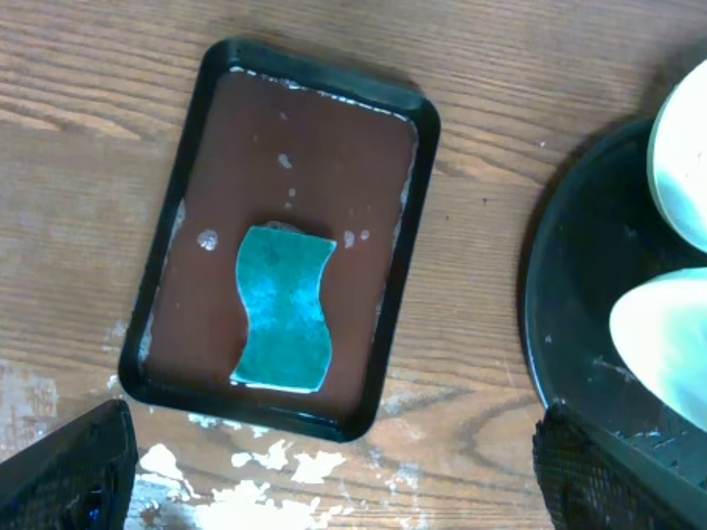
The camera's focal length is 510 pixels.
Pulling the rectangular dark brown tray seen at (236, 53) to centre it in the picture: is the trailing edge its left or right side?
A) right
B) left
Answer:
B
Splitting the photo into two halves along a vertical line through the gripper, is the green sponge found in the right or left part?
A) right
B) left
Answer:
B
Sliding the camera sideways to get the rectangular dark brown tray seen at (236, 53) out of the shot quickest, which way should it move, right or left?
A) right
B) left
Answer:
A
